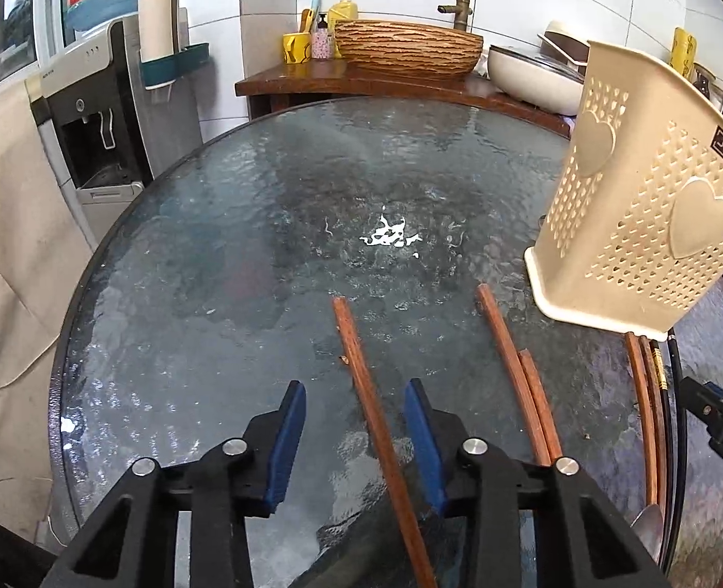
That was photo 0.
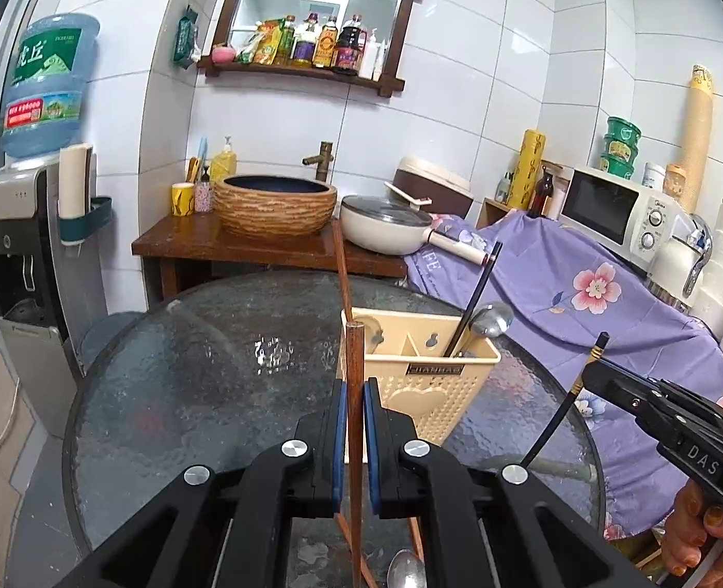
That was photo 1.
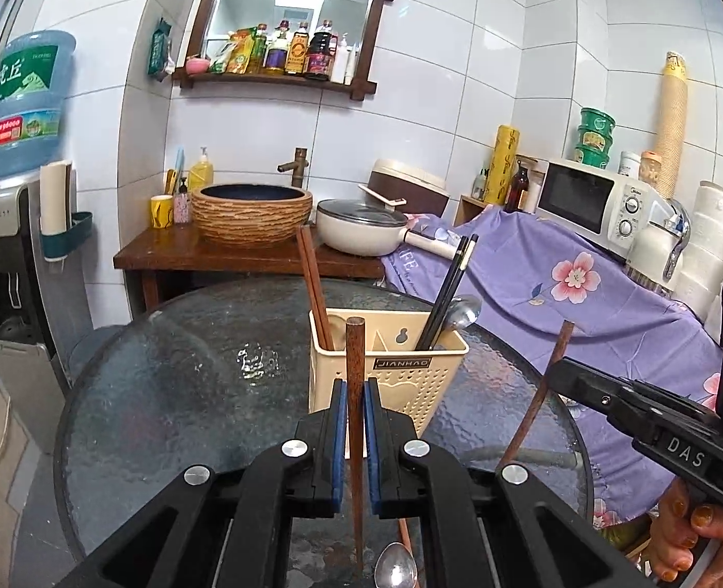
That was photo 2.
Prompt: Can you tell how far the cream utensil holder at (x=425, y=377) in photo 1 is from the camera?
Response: 259 millimetres.

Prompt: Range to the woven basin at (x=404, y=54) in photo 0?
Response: 545 millimetres.

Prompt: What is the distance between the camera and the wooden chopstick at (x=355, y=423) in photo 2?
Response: 124 millimetres.

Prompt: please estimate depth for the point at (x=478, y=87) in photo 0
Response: 638 millimetres.

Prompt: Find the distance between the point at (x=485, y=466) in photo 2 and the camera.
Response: 332 millimetres.

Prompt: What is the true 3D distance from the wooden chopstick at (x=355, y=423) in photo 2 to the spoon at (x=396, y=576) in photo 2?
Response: 196 millimetres.

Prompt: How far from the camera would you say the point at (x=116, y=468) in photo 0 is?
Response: 98 millimetres.

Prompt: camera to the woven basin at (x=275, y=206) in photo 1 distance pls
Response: 779 millimetres.

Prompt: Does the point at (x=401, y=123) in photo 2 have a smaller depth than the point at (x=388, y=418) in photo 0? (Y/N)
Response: N.

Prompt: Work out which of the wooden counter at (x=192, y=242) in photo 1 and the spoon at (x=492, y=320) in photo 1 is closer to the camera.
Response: The spoon.

